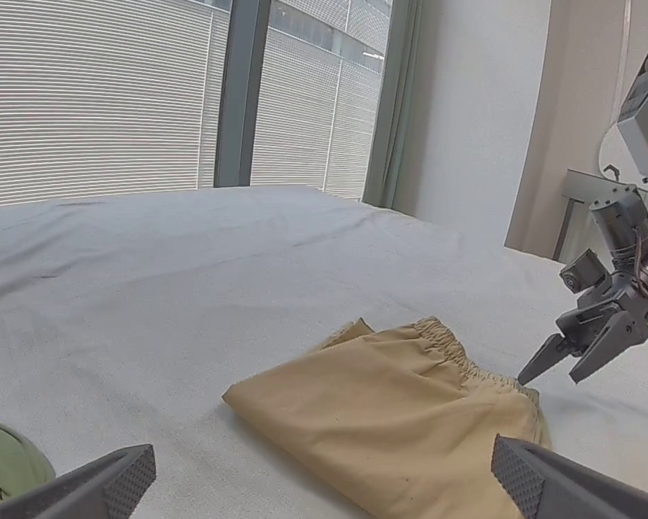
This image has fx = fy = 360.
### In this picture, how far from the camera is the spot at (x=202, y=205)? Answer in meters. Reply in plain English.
Somewhere near 1.06 m.

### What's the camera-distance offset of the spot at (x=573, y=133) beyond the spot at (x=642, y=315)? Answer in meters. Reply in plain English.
1.85 m, approximately.

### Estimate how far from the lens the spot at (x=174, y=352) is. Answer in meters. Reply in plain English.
Around 0.36 m.

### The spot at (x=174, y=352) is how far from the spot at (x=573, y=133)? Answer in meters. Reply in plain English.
The distance is about 2.72 m.

